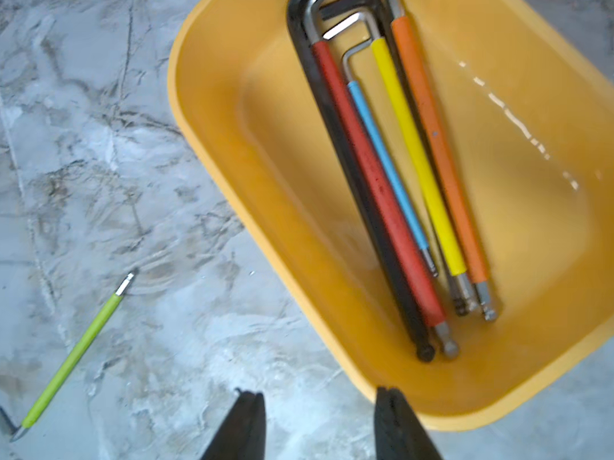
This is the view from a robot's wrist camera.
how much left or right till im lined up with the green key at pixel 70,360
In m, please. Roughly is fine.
left: 0.19 m
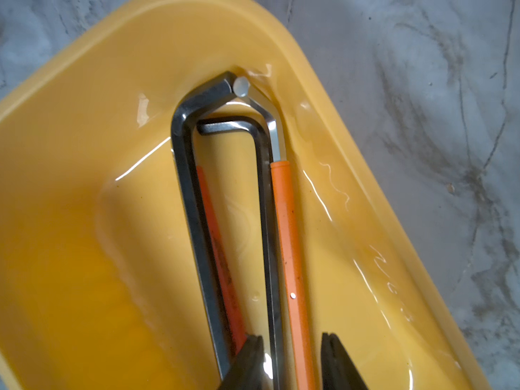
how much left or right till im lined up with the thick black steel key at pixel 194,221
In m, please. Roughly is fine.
left: 0.05 m
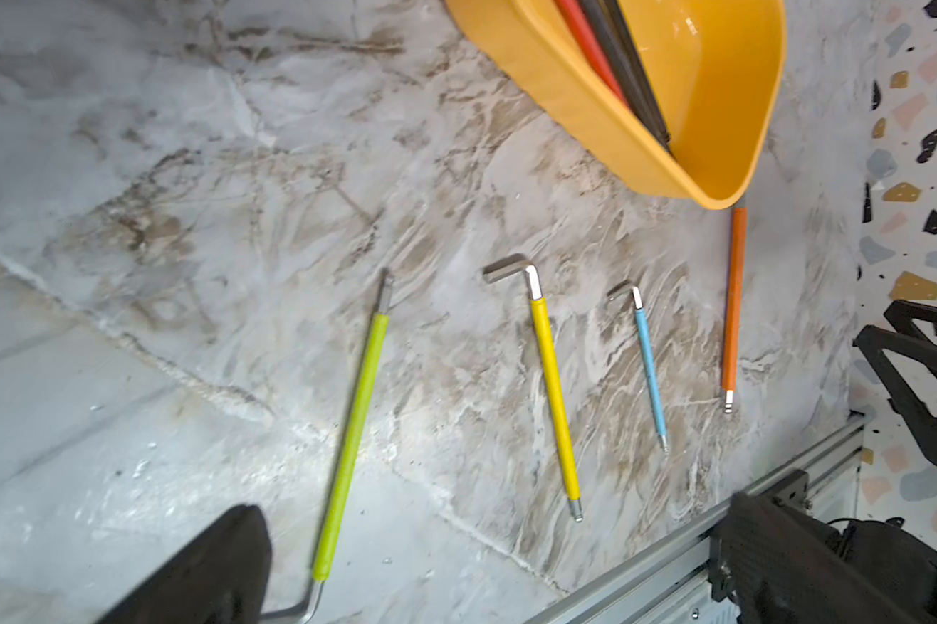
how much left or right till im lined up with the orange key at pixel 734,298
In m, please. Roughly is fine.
right: 0.21 m
